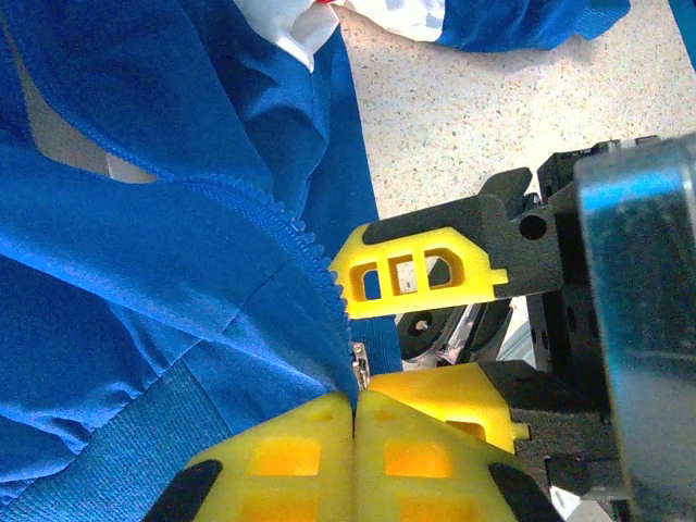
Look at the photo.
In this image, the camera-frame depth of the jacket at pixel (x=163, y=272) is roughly 8.8 centimetres.
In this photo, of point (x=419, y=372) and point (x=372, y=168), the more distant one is point (x=372, y=168).
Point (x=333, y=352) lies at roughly 9.0 centimetres from the camera.
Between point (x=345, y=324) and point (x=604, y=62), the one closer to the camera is point (x=345, y=324).
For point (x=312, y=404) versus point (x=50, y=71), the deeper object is point (x=50, y=71).
